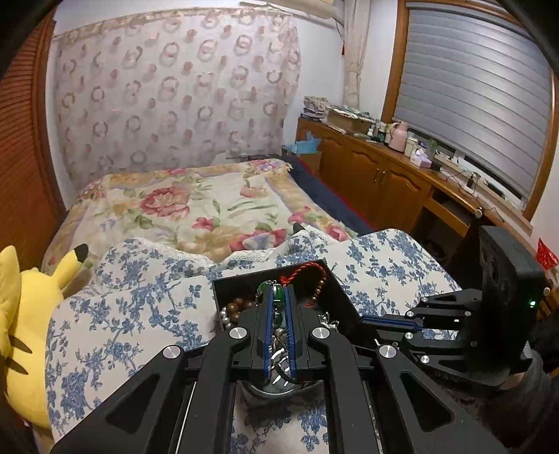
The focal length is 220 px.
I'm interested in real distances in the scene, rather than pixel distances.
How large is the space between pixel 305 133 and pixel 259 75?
755 mm

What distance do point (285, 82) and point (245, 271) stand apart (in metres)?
2.055

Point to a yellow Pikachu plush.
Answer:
[24,335]

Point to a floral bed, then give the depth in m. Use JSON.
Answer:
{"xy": [196, 205], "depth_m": 0.906}

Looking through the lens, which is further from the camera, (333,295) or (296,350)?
(333,295)

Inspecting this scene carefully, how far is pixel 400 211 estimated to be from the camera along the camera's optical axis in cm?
127.0

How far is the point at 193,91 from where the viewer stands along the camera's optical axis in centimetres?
141.1

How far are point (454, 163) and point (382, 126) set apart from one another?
706mm

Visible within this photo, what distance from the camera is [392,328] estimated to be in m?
0.151

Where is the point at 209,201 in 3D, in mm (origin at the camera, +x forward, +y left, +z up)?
(952, 327, 169)

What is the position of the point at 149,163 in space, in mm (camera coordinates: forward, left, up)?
(1601, 1171, 672)

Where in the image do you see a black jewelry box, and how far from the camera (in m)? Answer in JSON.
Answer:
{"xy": [343, 297], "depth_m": 0.213}

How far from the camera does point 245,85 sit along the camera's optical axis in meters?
1.559

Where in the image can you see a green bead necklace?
[277, 293]

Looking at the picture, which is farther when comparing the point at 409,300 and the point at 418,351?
the point at 409,300

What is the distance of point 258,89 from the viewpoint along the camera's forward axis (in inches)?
63.97

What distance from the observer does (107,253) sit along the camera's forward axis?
50.3cm

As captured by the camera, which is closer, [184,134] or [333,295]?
[333,295]

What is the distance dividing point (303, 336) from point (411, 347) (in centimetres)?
11.3

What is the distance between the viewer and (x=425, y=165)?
115.6 centimetres

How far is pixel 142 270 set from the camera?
50.5 cm
